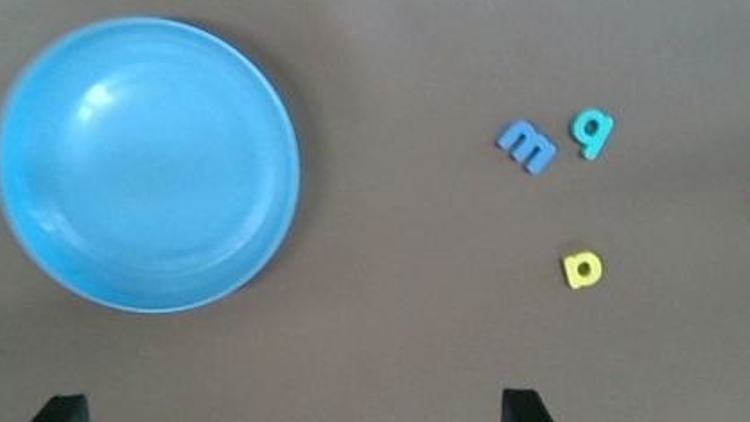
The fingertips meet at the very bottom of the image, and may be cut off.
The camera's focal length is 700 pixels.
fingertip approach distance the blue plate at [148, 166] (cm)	32
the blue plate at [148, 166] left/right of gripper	left
